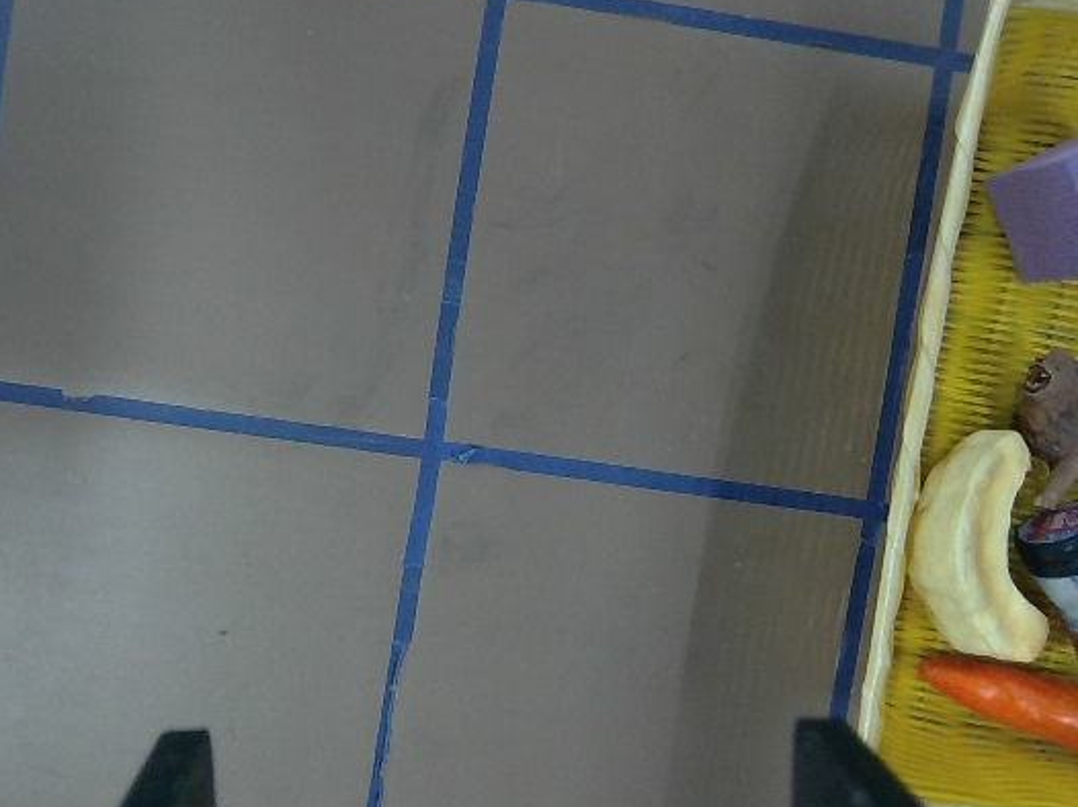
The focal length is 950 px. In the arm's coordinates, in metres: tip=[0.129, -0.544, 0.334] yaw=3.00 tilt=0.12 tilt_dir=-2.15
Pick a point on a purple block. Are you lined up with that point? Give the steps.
Purple block: pixel (1040, 207)
Spot straight below the gripper: (422, 523)
Error right in the picture ≈ 0.295 m
Error up in the picture ≈ 0.149 m
Picture right, in the arm's axes = (cos(yaw), sin(yaw)) = (cos(3.00), sin(3.00)) = (-0.990, 0.141)
Picture up, in the arm's axes = (-sin(yaw), cos(yaw)) = (-0.141, -0.990)
Move = error right · picture right + error up · picture up = 0.295 · (-0.990, 0.141) + 0.149 · (-0.141, -0.990) = (-0.313, -0.106) m
New position = tip + move = (0.129, -0.544) + (-0.313, -0.106) = (-0.184, -0.650) m
Distance to move = √((-0.313)² + (-0.106)²) = 0.330 m
Lined up (within 0.02 m)? 0.330 ≥ 0.02, so no
